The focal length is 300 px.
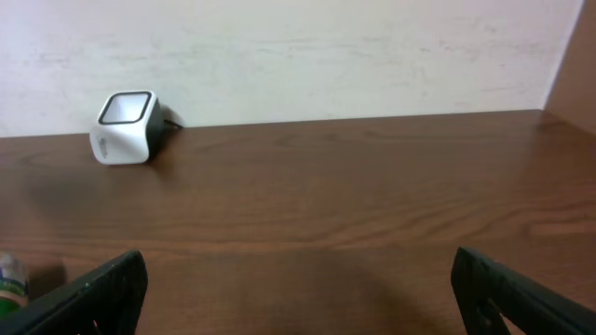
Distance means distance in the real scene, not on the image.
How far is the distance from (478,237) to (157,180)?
0.41 meters

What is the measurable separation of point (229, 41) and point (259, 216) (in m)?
0.32

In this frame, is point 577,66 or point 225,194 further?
point 577,66

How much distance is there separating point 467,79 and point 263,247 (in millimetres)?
507

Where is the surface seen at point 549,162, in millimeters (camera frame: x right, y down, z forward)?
(371, -6, 436)

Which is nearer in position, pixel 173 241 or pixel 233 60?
pixel 173 241

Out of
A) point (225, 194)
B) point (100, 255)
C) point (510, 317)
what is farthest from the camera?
point (225, 194)

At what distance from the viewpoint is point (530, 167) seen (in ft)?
1.40

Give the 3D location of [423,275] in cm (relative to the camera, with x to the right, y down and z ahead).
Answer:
(11.9, 10.2, 28.0)

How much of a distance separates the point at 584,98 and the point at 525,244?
0.40 metres

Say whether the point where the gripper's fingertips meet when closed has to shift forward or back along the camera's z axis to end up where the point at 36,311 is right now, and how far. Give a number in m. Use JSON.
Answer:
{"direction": "back", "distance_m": 0.031}

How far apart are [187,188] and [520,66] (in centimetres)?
62.9

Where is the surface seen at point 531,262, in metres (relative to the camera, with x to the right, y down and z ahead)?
(0.227, 0.093, 0.287)

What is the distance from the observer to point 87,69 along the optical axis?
52.5 centimetres

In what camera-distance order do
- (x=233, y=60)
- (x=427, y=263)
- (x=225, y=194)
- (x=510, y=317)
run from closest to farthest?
(x=510, y=317)
(x=427, y=263)
(x=225, y=194)
(x=233, y=60)

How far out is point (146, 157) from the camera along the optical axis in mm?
476

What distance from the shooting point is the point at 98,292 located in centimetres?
7.2

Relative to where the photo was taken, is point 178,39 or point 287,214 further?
point 178,39

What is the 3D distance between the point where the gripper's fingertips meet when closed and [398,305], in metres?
0.20

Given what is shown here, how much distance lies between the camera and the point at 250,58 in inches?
20.83

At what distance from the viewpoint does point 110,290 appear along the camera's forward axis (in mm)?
76

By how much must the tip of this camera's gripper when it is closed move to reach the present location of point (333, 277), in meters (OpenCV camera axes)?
(0.036, 0.070, 0.188)

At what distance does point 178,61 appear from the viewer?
0.53 metres

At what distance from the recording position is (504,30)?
530 mm

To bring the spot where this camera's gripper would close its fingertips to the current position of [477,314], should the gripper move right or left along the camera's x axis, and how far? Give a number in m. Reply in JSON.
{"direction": "right", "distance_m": 0.051}

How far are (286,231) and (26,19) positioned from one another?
21.42 inches

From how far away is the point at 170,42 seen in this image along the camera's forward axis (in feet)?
1.67
